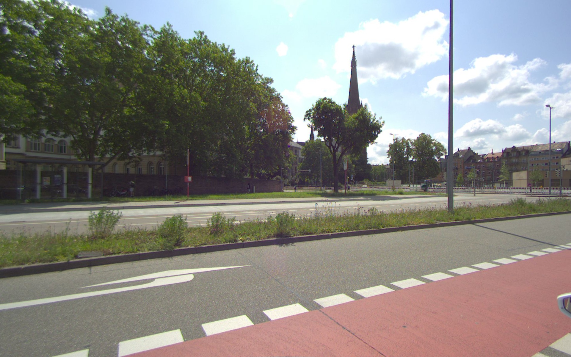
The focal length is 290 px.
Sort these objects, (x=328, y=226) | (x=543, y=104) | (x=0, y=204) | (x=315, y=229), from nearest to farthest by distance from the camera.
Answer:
1. (x=315, y=229)
2. (x=328, y=226)
3. (x=0, y=204)
4. (x=543, y=104)

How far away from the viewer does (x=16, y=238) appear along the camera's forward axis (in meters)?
5.59

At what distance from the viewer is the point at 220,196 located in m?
22.9

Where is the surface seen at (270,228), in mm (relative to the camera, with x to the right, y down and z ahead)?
(-449, 1179, 7517)

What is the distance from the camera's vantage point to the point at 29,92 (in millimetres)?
21875

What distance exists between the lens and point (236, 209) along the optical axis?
53.5ft

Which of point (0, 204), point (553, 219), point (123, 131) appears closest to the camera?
point (553, 219)

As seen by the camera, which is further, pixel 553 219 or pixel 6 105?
pixel 6 105

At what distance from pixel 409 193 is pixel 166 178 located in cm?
2670

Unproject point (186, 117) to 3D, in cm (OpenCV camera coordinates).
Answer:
(-989, -594, 2859)

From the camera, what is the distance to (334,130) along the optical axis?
113 feet

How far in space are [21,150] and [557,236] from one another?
66038 millimetres

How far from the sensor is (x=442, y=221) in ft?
32.9

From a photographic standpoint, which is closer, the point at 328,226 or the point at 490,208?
the point at 328,226

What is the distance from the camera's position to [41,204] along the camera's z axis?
15951 millimetres

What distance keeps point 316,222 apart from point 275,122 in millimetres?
38733

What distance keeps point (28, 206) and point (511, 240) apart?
66.4 ft

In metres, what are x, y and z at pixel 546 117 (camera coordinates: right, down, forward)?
(37.86, -8.84, 42.79)

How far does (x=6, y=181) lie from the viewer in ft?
74.7

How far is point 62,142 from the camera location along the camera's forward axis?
5805 centimetres

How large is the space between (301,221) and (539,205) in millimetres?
14337

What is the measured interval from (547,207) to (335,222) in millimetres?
13118

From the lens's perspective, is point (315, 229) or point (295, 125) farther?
point (295, 125)
